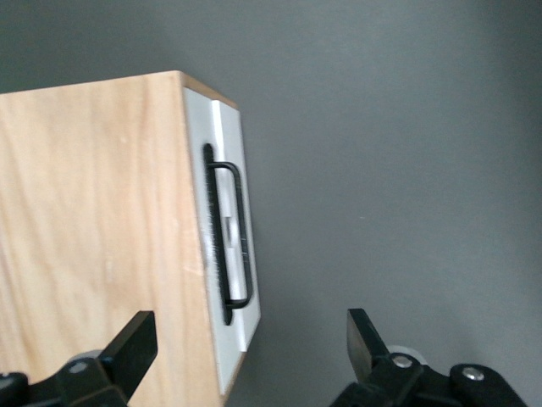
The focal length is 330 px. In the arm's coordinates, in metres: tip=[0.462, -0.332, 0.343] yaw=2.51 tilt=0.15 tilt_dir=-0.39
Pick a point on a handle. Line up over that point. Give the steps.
Handle: pixel (239, 230)
Spot straight below the gripper: (301, 218)
Error right in the picture ≈ -0.063 m
Error up in the picture ≈ 0.007 m (measured in the arm's xy plane; from this camera angle, the point appears below the landing spot)
Picture right, in the arm's axes = (cos(yaw), sin(yaw)) = (cos(2.51), sin(2.51)) = (-0.807, 0.590)
Picture up, in the arm's axes = (-sin(yaw), cos(yaw)) = (-0.590, -0.807)
Move = error right · picture right + error up · picture up = -0.063 · (-0.807, 0.590) + 0.007 · (-0.590, -0.807) = (0.047, -0.043) m
Goal = tip + move = (0.462, -0.332) + (0.047, -0.043) = (0.509, -0.375) m
Distance to move = √(0.047² + (-0.043)²) = 0.064 m
Lined up to begin with (within 0.02 m)? 0.064 ≥ 0.02, so no
